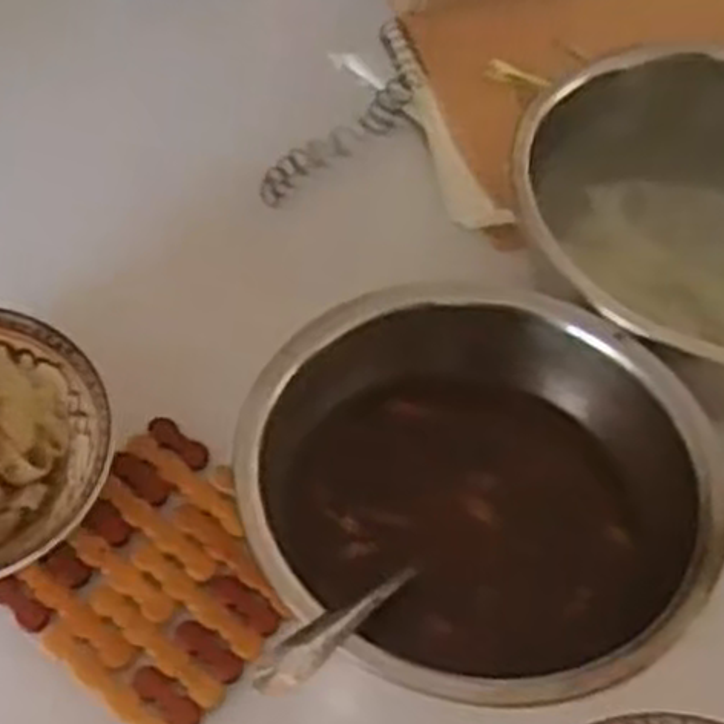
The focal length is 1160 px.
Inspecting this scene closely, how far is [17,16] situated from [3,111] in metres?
0.078

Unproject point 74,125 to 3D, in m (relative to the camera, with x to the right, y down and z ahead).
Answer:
(-0.250, -0.204, 0.995)

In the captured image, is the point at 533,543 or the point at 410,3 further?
the point at 410,3

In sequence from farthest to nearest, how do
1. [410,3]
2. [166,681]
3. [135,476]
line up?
[410,3] → [135,476] → [166,681]

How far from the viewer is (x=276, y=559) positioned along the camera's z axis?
53.2 centimetres

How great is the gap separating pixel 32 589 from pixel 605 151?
45.6 centimetres

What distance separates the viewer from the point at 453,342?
621 mm

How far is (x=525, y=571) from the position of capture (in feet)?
2.024

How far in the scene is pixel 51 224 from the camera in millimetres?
990

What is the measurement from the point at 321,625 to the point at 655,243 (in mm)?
393

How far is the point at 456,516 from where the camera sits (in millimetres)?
627

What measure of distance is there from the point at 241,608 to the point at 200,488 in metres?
0.080

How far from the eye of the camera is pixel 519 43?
36.68 inches

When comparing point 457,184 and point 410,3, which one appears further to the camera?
point 410,3

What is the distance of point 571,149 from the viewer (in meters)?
0.787

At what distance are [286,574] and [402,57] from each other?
19.47 inches

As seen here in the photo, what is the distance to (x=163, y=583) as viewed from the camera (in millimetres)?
616

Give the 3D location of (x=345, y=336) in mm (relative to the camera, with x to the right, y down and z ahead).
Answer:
(-10, -13, 609)

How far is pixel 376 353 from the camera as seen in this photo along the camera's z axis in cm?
61.6

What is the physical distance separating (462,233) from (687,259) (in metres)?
0.144

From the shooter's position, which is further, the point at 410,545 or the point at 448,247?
the point at 448,247

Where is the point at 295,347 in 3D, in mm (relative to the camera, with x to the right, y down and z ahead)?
(-36, -7, 610)

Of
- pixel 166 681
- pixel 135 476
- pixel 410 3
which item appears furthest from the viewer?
pixel 410 3
